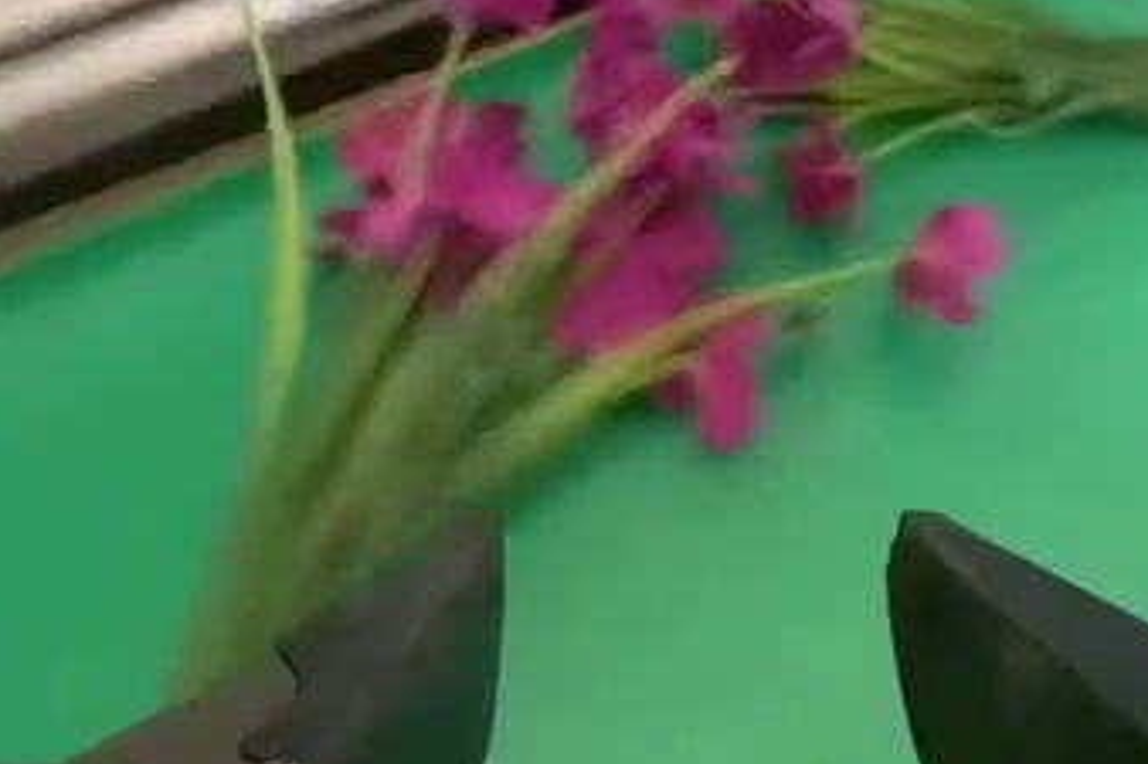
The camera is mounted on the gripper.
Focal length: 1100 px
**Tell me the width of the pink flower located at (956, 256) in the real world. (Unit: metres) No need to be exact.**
It's about 0.02m across.

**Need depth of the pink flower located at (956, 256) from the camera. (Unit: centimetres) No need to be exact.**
That's 28cm.

